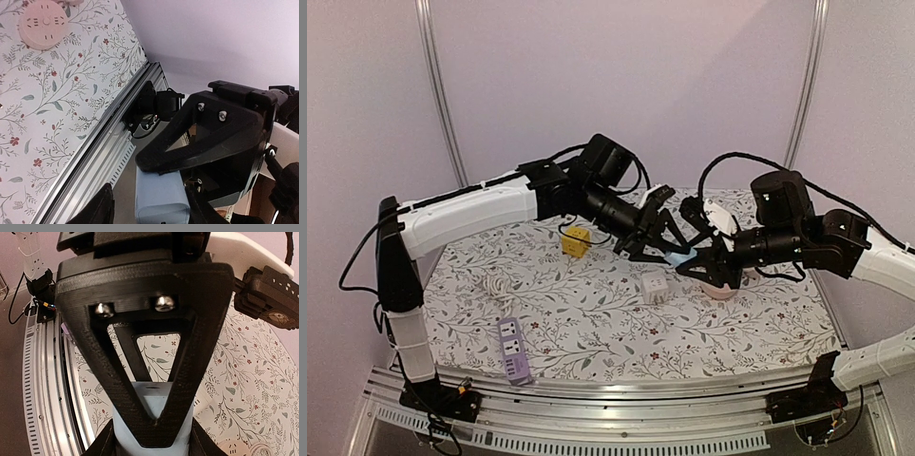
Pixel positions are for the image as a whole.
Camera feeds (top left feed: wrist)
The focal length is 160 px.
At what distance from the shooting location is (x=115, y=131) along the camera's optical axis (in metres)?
0.436

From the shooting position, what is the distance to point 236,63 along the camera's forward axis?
50.2 centimetres

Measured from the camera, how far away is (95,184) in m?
0.366

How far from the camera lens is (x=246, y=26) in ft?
1.255

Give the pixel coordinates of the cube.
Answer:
[161,193]

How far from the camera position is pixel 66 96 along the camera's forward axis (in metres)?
0.308

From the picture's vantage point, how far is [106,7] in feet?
1.277

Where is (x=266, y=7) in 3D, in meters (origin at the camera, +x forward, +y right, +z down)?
(0.303, 0.343, -0.295)

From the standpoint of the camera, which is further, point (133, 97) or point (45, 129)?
point (133, 97)

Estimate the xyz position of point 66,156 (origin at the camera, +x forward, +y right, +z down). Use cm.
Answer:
(30.4, -17.7, 10.1)

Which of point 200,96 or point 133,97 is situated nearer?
point 200,96

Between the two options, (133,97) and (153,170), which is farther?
(133,97)

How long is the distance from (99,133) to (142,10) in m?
0.432

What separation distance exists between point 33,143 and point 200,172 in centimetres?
28.6

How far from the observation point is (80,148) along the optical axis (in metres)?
0.336

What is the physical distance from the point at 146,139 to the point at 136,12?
461mm

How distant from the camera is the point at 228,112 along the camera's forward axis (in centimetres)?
9.6

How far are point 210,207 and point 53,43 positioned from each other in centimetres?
32.8
